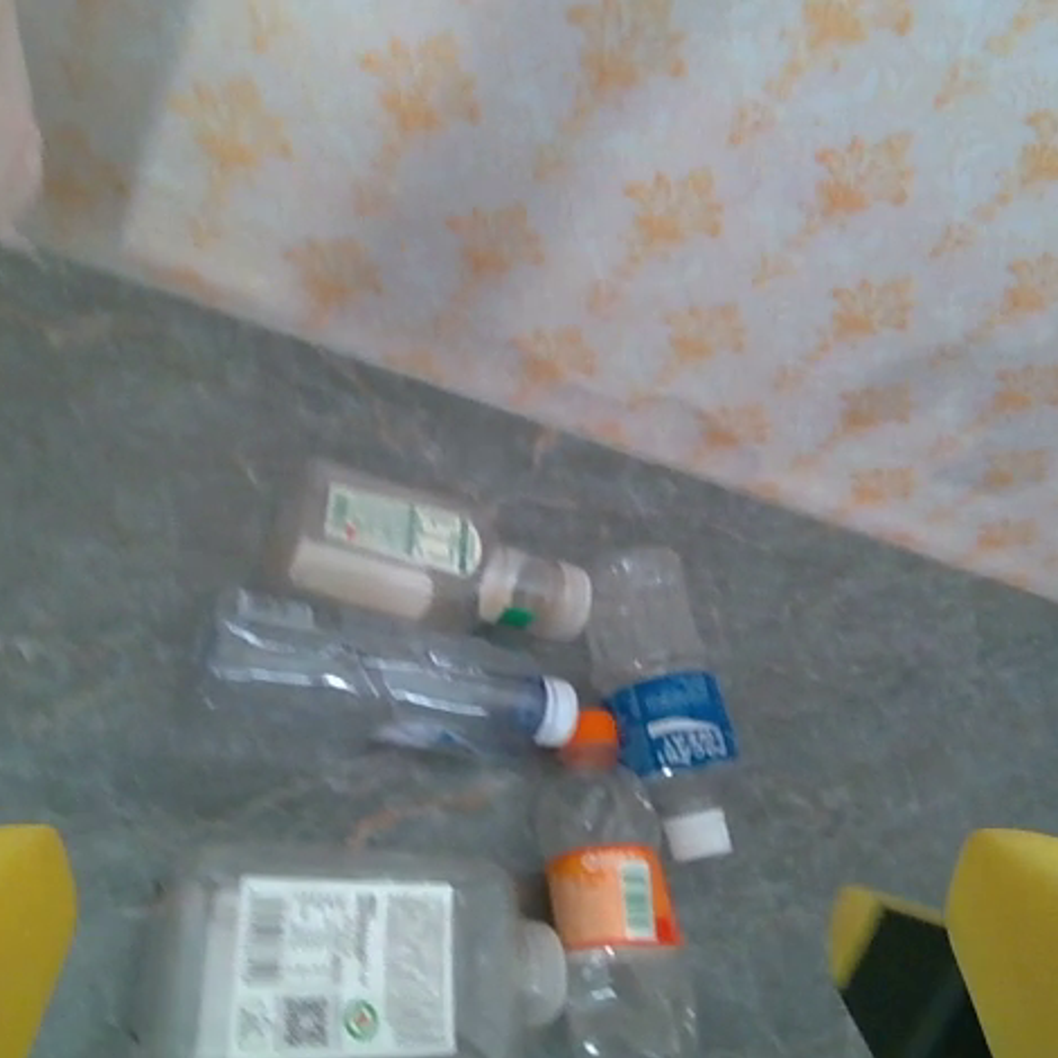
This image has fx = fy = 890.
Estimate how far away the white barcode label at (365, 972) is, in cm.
33.3
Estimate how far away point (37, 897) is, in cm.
8.8
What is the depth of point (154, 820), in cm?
36.2
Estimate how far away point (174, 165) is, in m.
0.441
